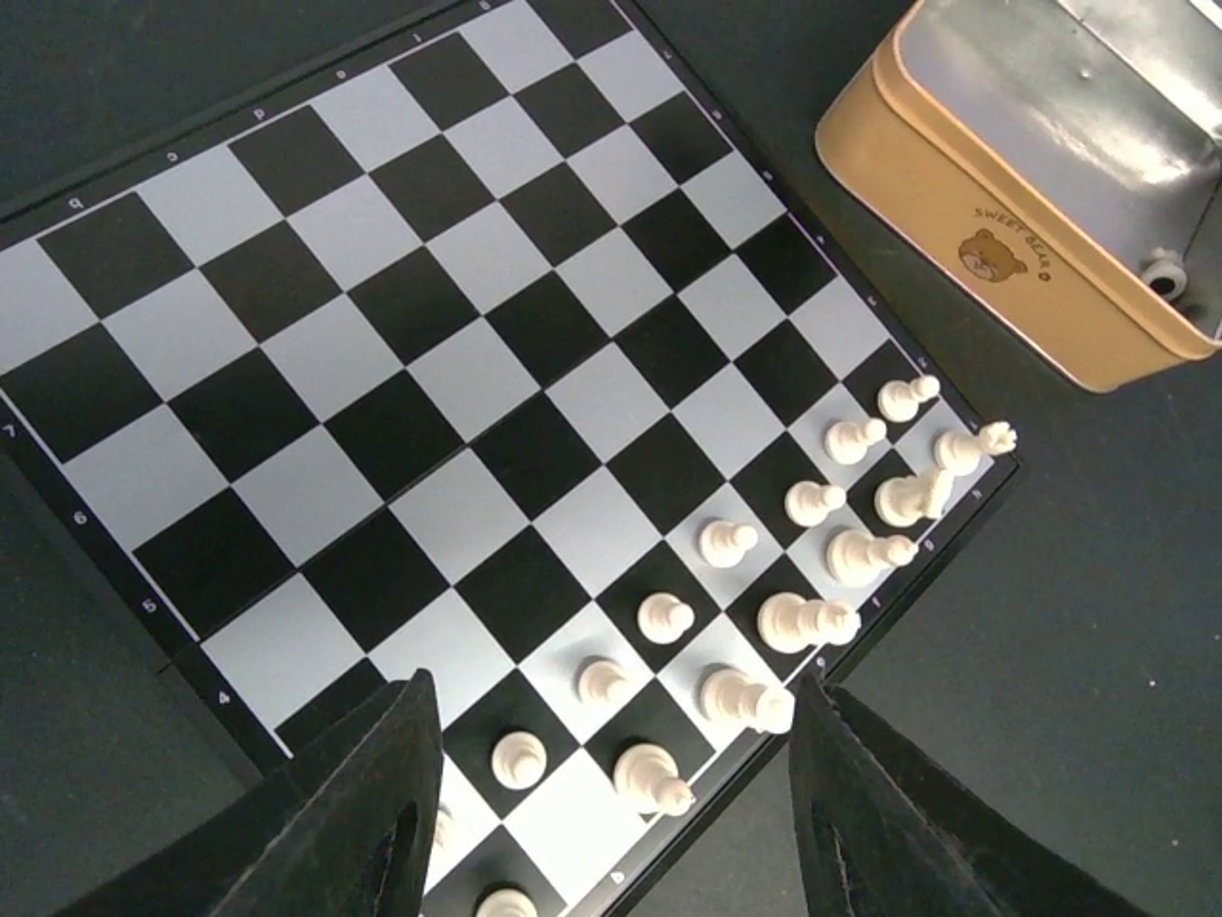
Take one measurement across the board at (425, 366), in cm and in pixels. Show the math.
Actual span ≈ 27.4 cm
Opposite edges: (219, 121), (757, 761)
Apparent span = sqrt((757 - 219)^2 + (761 - 121)^2) = 836 px
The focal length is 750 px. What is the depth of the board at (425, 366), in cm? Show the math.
Distance from the camera = focal length * actual span / apparent span = 750 * 27.4 / 836 = 24.6 cm
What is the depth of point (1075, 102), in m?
0.37
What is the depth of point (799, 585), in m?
0.26
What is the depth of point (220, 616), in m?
0.21
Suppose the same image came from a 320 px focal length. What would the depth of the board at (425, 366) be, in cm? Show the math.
Distance from the camera = focal length * actual span / apparent span = 320 * 27.4 / 836 = 10.5 cm
